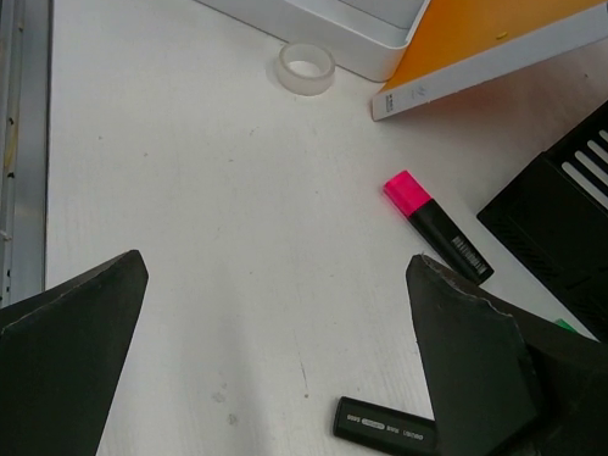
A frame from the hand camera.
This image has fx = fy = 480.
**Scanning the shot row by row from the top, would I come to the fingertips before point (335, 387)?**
Yes.

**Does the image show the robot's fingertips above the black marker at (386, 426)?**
Yes.

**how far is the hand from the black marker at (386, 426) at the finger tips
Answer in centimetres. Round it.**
19 centimetres from the fingertips.

